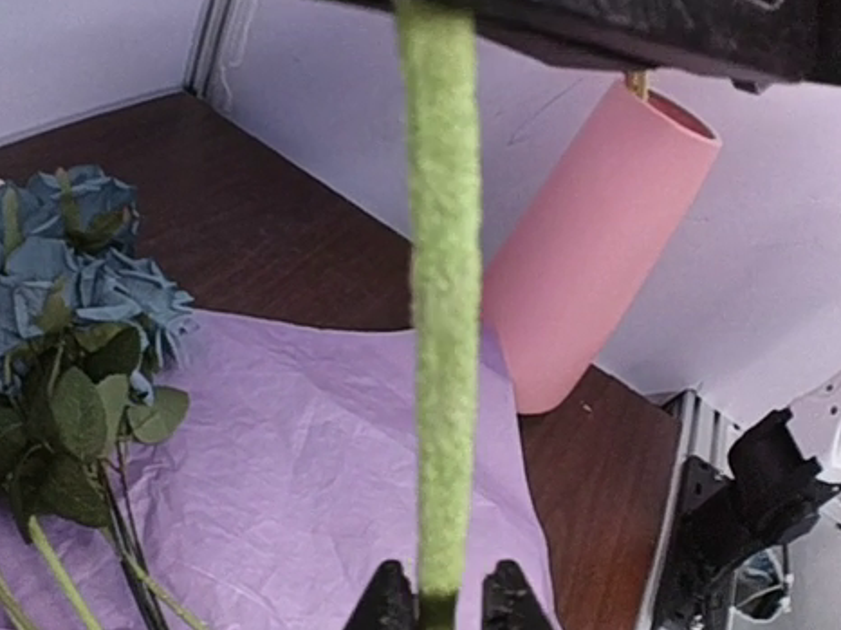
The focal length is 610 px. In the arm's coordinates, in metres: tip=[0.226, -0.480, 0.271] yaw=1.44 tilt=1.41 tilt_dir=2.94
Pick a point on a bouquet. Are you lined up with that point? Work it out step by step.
Bouquet: at (15, 334)
Spot straight below the gripper: below the picture
Offset right in the picture ≈ -0.185 m
Offset up in the picture ≈ 0.159 m
Picture right, in the arm's axes = (cos(yaw), sin(yaw)) = (cos(1.44), sin(1.44)) = (0.130, 0.991)
Picture up, in the arm's axes = (-sin(yaw), cos(yaw)) = (-0.991, 0.130)
Move = offset right × picture right + offset up × picture up = -0.185 × (0.130, 0.991) + 0.159 × (-0.991, 0.130) = (-0.182, -0.163) m
New position = tip + move = (0.226, -0.480) + (-0.182, -0.163) = (0.044, -0.643) m
Distance to move = √((-0.182)² + (-0.163)²) = 0.244 m
Lined up (within 0.02 m)? 0.244 ≥ 0.02, so no
